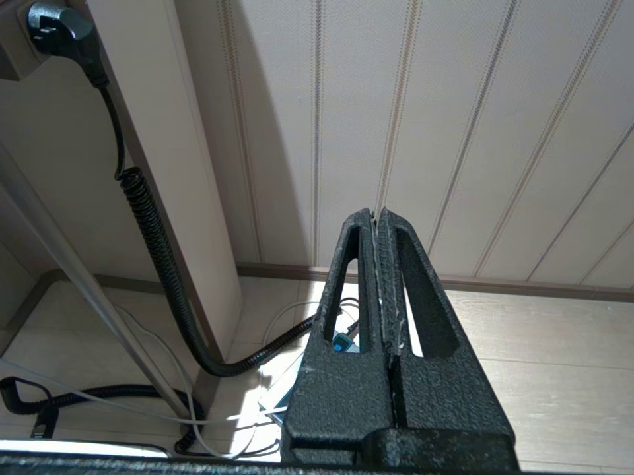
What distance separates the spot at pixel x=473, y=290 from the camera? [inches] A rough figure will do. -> The camera is 41 in from the spot at pixel x=473, y=290.
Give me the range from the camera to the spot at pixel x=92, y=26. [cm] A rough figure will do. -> Roughly 34 cm.
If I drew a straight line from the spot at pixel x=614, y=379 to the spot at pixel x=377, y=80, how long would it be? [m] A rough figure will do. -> 0.80 m or so.
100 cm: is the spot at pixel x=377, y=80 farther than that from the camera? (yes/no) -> no
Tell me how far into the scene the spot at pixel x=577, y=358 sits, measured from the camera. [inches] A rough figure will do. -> The depth is 36 in.
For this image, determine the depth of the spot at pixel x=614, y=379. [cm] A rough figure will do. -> Roughly 87 cm from the viewpoint.
